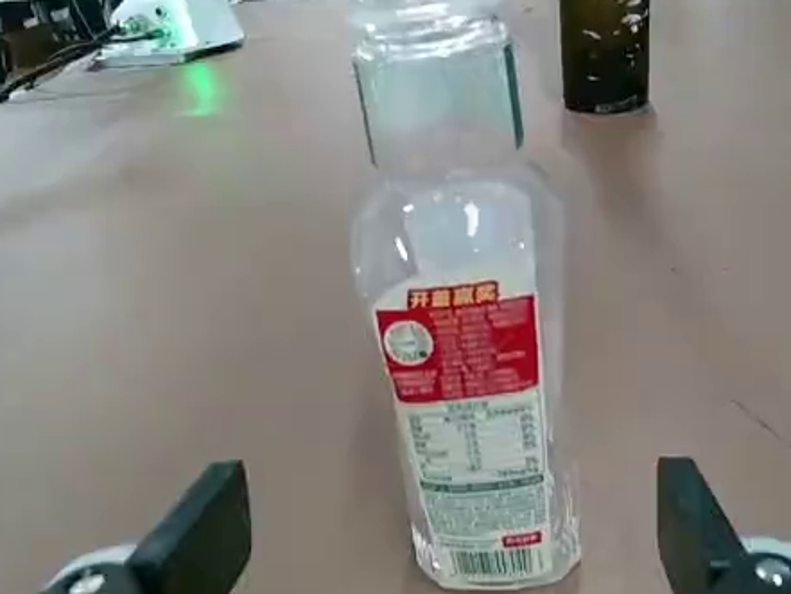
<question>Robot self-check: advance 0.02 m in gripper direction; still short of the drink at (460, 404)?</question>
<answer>yes</answer>
